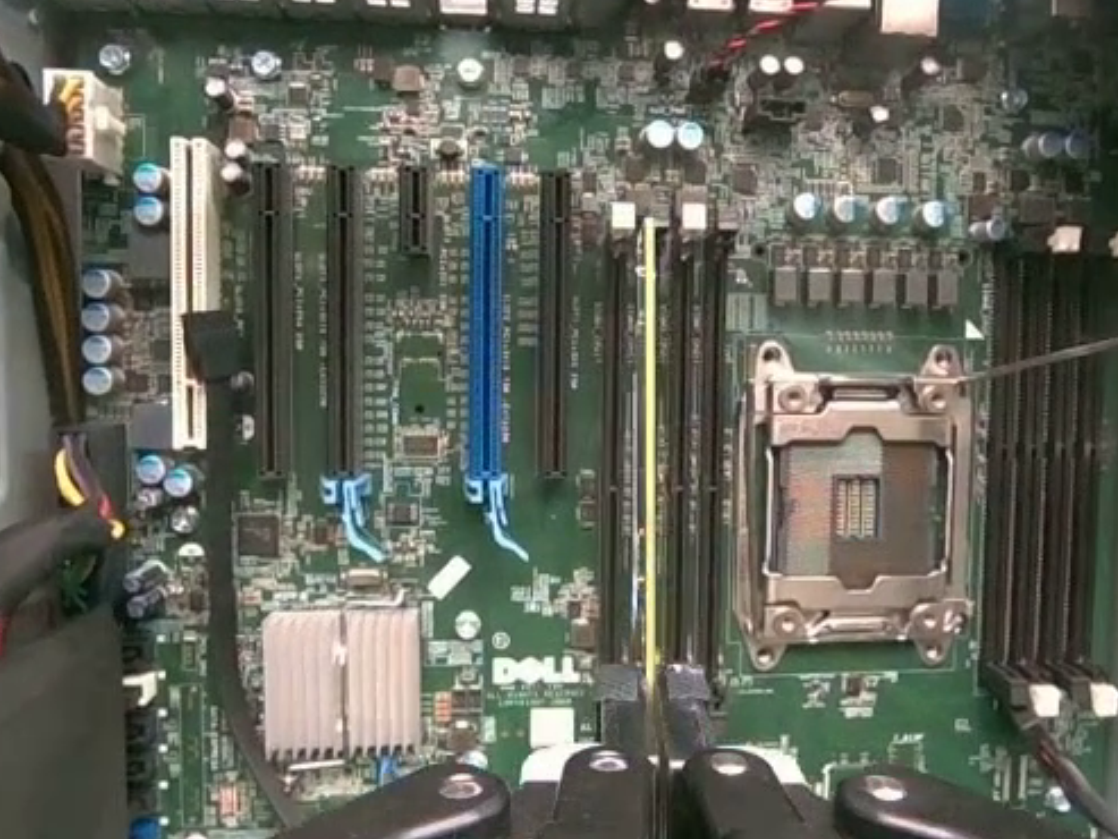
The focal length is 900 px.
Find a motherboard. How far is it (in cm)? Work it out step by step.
Location: (617, 325)
Endpoints: (129, 438), (1113, 398)
Apparent span = √((1113 − 129)² + (438 − 398)²) = 985 px
Real span ≈ 30.3 cm
Distance = focal length × real span / apparent span = 900 × 30.3 / 985 = 27.7 cm
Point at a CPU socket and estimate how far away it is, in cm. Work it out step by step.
Location: (851, 472)
Endpoints: (850, 639), (853, 374)
Apparent span = √((853 − 850)² + (639 − 374)²) = 265 px
Real span ≈ 8.3 cm
Distance = focal length × real span / apparent span = 900 × 8.3 / 265 = 28.2 cm
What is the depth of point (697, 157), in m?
0.271
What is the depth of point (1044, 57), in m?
0.283
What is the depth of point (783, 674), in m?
0.282
